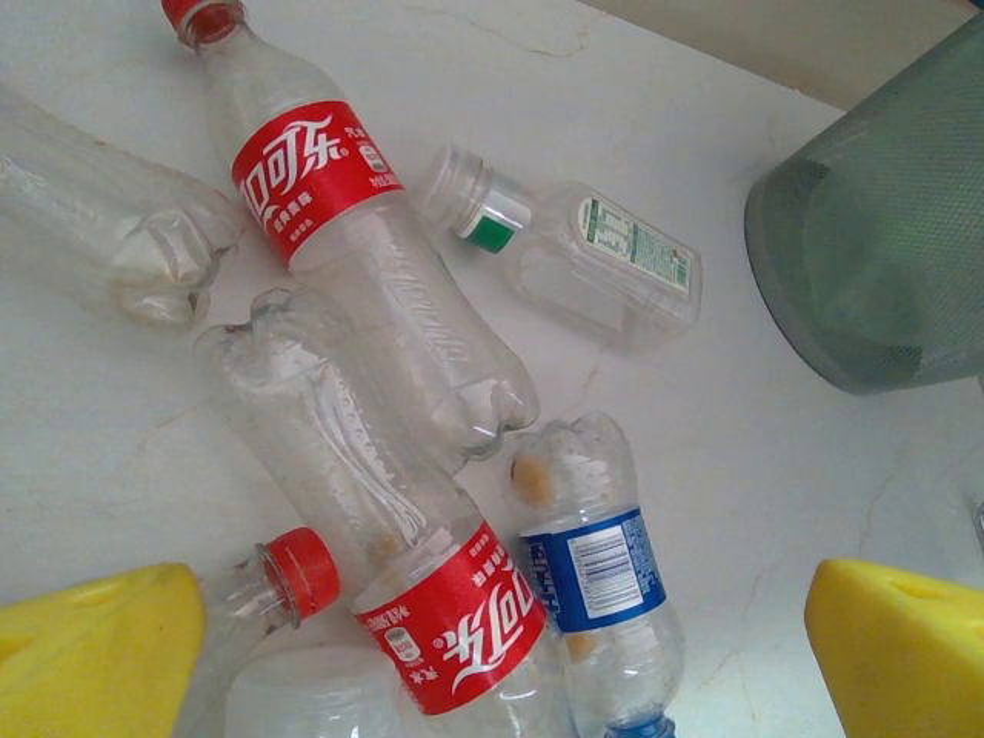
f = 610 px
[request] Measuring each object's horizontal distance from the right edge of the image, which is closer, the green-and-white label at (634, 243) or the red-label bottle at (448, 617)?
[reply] the green-and-white label
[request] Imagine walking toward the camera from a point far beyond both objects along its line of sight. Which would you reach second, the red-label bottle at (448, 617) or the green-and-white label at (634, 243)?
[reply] the red-label bottle
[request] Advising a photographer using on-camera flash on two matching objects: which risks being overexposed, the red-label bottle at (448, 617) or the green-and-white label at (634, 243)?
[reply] the red-label bottle
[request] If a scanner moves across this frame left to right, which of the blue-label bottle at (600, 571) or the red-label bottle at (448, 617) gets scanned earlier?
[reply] the red-label bottle
